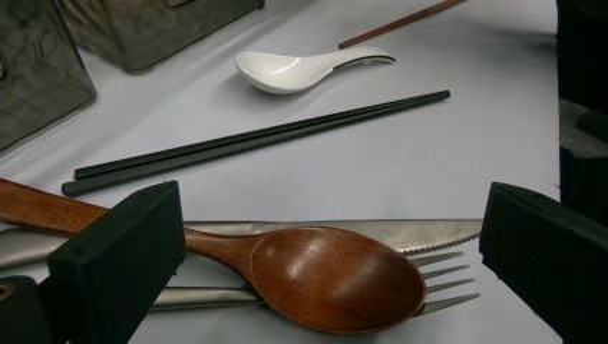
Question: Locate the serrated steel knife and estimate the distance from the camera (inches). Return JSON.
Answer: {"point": [423, 232], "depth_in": 6}

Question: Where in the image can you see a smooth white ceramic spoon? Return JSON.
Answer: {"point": [300, 68]}

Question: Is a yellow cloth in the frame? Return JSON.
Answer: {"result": false}

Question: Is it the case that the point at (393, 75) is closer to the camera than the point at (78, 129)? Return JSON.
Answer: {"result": false}

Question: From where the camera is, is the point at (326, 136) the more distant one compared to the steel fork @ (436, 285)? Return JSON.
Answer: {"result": true}

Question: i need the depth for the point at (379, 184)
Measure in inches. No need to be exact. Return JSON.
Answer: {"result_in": 7}

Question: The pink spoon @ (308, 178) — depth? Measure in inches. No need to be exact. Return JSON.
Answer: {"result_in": null}

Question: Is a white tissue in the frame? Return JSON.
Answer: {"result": false}

